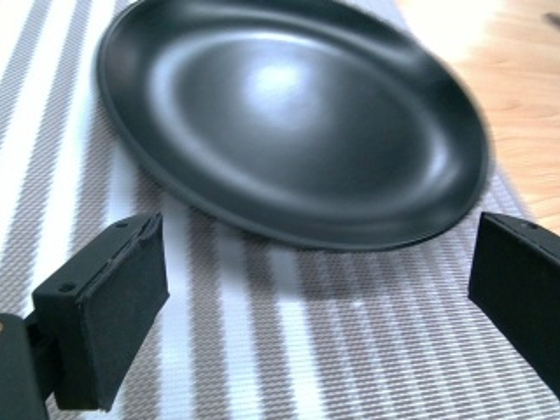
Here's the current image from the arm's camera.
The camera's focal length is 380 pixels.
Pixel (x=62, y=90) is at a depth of 20 centimetres.
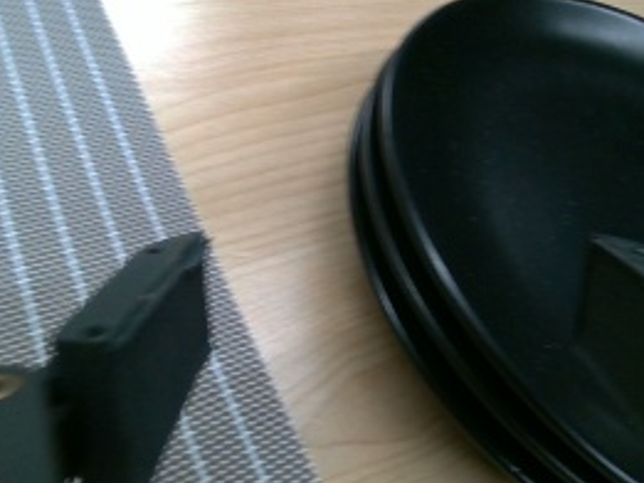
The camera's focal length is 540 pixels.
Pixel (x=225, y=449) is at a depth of 13 centimetres.
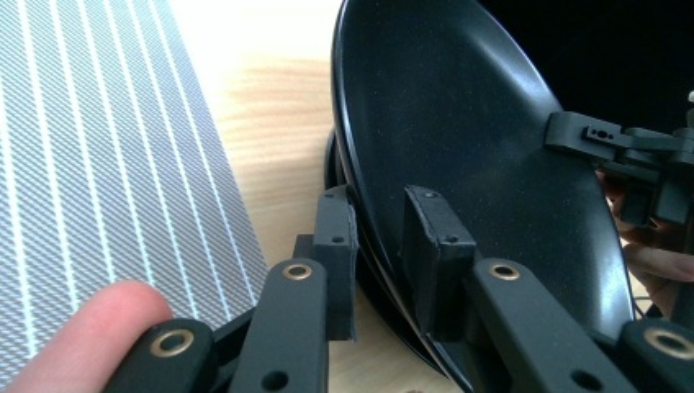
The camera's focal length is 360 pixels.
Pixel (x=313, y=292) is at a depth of 6 centimetres.
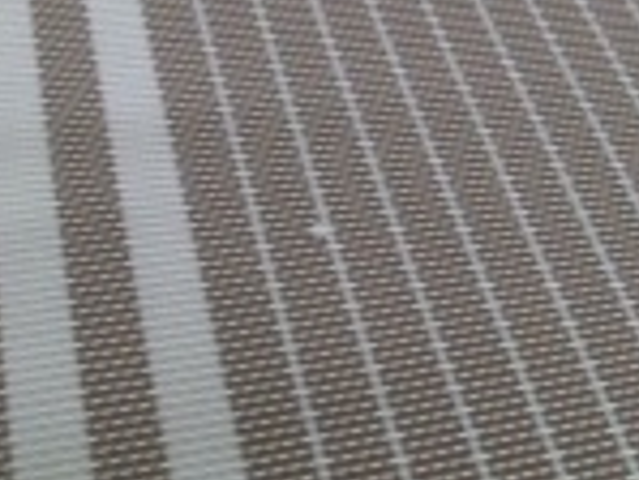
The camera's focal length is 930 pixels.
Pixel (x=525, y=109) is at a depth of 19 centimetres.
